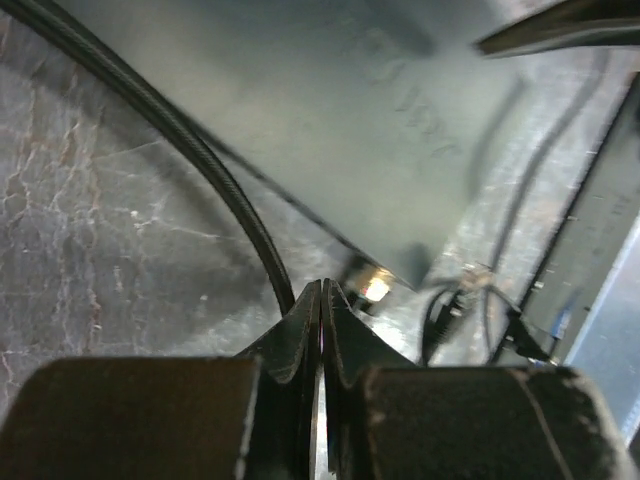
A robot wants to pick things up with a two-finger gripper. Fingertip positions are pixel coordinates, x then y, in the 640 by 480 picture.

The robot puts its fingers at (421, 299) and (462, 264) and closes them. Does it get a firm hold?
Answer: No

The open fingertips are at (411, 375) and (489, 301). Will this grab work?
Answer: No

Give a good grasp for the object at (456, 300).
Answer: [[404, 360], [476, 236]]

